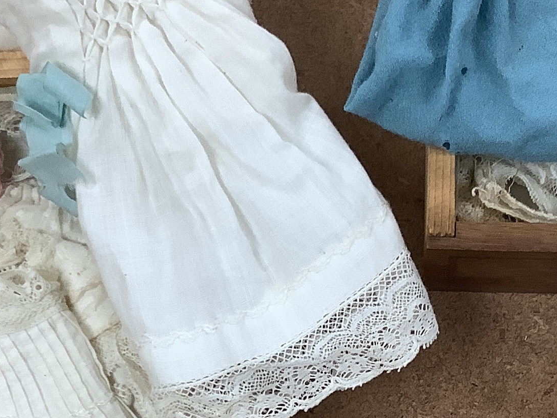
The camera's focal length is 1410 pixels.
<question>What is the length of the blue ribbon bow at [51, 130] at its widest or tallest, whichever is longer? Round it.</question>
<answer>2in</answer>
